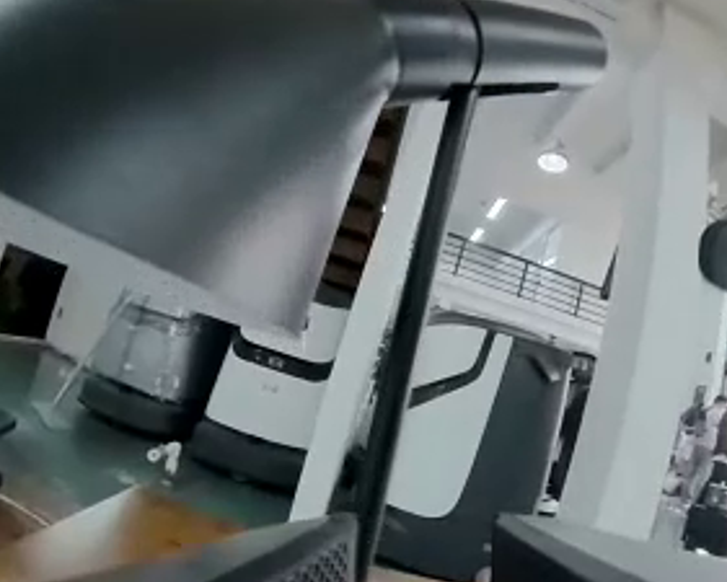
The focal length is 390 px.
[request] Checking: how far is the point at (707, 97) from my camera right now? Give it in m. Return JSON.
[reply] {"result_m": 1.18}
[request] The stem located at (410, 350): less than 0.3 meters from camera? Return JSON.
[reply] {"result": true}
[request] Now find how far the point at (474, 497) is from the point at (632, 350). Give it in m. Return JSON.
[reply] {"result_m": 0.79}
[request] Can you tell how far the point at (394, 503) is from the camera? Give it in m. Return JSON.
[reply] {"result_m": 1.35}
